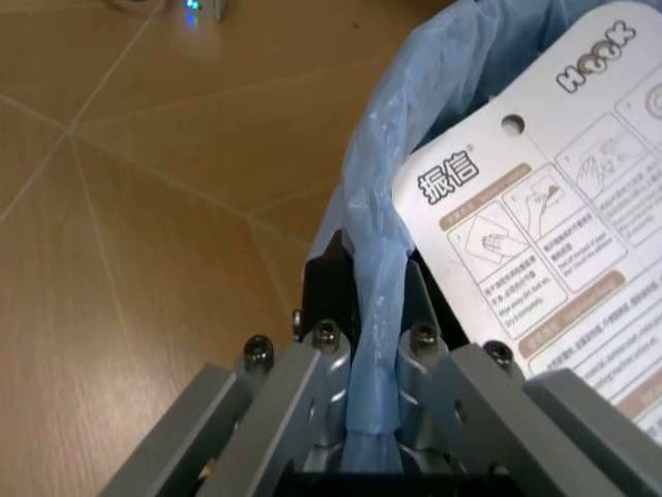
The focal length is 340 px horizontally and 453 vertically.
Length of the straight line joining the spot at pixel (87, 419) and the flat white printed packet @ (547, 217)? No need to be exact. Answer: about 33 cm
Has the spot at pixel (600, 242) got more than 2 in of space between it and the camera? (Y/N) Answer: Y
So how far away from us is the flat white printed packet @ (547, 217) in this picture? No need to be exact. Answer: about 11 cm
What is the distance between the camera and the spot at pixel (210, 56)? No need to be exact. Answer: about 44 cm
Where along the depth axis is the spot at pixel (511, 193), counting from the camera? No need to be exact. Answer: about 11 cm
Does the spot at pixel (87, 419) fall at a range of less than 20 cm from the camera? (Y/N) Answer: N
